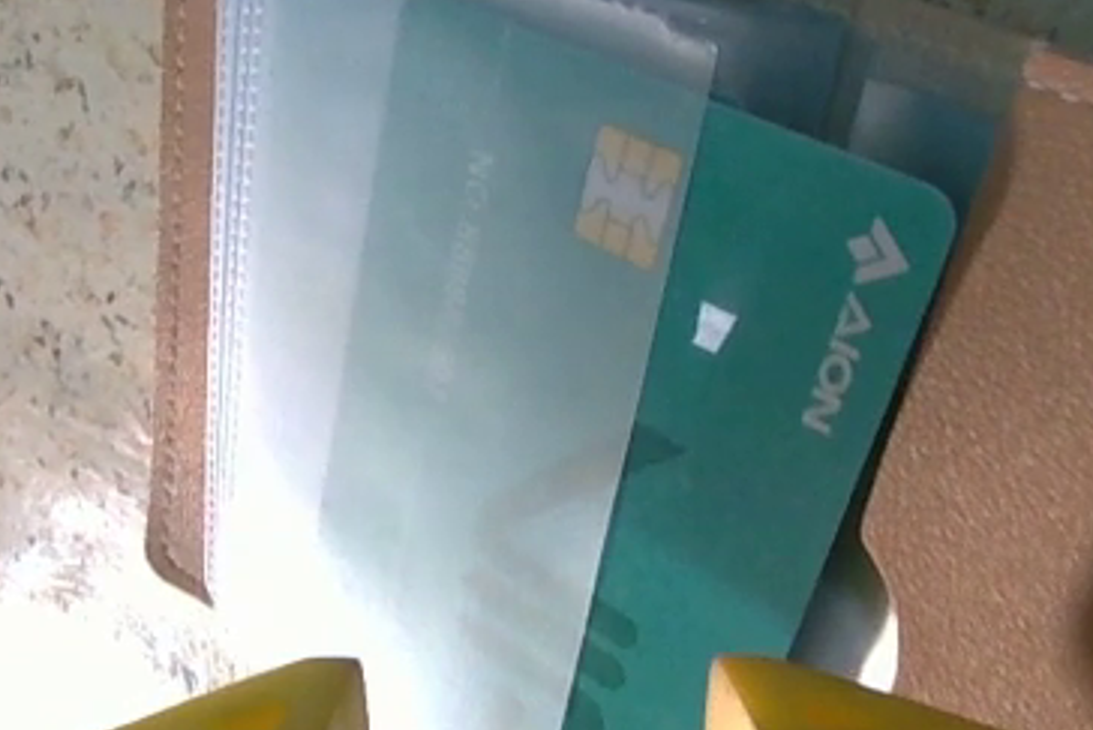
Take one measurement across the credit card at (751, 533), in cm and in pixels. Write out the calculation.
True size ≈ 2.0 cm
Edge pixels: (616, 500), (826, 552)
Apparent size = √((826 - 616)² + (552 - 500)²) = 216 px
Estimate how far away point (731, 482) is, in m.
0.103
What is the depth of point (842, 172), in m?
0.090
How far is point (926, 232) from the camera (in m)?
0.087
